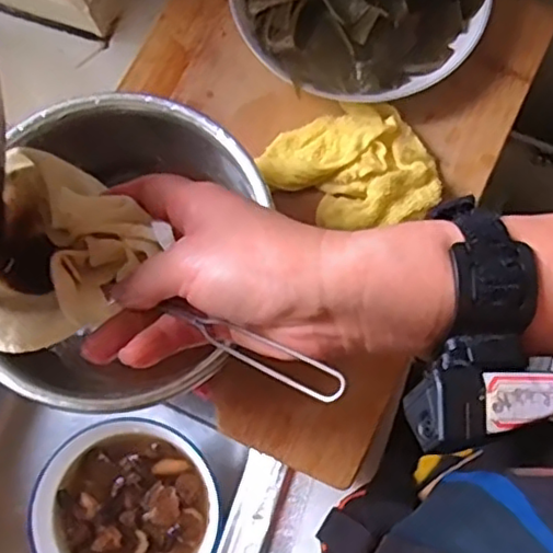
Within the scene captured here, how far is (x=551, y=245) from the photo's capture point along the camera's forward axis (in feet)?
0.91

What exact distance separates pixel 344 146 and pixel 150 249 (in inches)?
9.92

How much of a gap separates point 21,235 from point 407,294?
0.24 metres

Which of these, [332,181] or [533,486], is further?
[332,181]

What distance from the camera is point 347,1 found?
0.54 metres

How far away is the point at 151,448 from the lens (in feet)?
2.20

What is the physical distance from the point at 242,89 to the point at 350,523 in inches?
14.41

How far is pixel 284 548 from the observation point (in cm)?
53.7

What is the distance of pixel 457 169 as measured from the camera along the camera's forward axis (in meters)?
0.56

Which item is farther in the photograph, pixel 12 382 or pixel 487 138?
pixel 487 138

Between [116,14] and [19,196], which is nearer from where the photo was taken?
[19,196]

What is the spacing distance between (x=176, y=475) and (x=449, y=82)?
0.44 meters

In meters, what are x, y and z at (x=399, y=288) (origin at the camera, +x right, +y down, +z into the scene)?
(0.050, 0.005, 0.272)

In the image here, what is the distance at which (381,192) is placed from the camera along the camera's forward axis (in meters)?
0.52

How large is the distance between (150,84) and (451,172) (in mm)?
263

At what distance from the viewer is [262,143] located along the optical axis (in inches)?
23.02

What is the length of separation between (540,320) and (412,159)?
27.4 cm

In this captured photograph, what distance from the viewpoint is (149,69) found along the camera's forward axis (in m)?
0.60

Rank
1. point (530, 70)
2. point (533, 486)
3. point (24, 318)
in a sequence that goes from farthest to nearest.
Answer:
point (530, 70) > point (24, 318) > point (533, 486)

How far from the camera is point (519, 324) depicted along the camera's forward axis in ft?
0.92

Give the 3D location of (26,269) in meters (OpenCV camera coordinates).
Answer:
(-0.139, -0.003, 0.402)

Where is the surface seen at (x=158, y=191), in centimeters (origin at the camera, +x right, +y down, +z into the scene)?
(-5.8, -4.2, 34.9)

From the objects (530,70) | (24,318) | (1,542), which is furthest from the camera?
(1,542)
